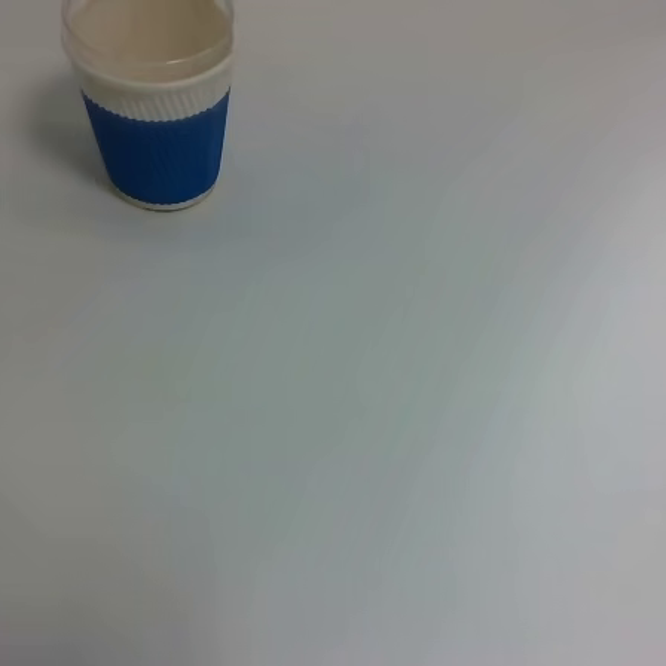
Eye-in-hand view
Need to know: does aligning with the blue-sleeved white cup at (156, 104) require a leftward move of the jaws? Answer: Yes
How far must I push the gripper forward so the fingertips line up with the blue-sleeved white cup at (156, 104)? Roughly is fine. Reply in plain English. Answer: In the gripper's forward direction, the gap from the tips to the blue-sleeved white cup at (156, 104) measures 23 cm.
